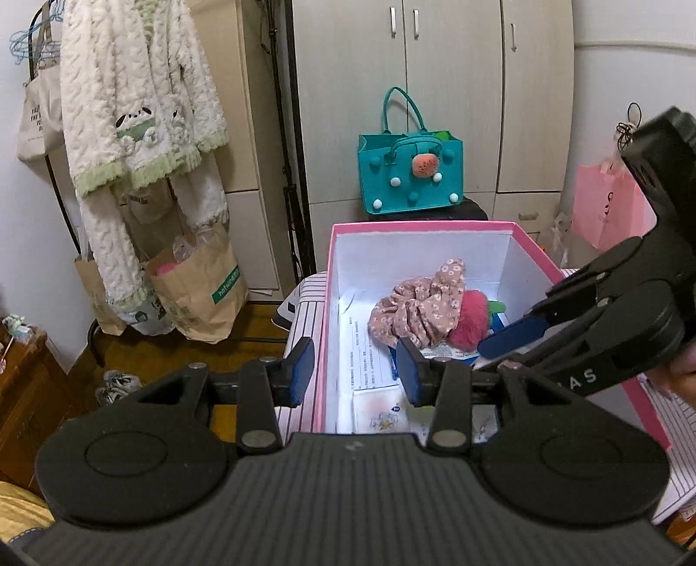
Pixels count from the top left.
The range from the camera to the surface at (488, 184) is 111.0 cm.
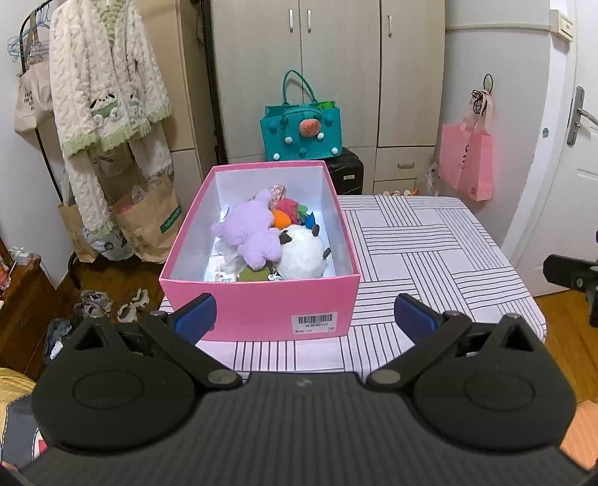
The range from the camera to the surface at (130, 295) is 117.5 cm.
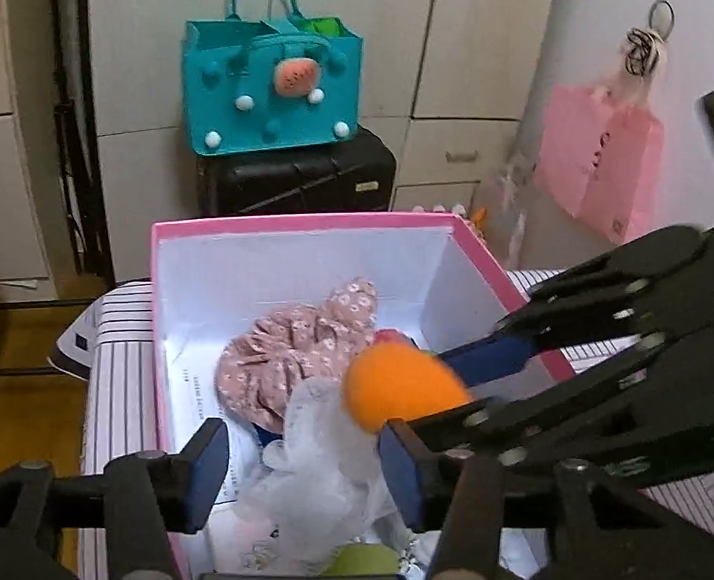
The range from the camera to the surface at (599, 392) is 14.8 cm.
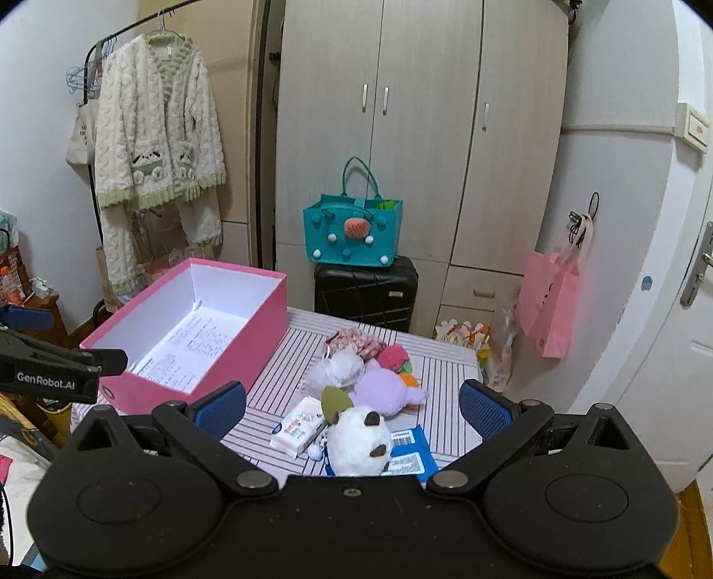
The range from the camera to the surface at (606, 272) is 68.3 cm.
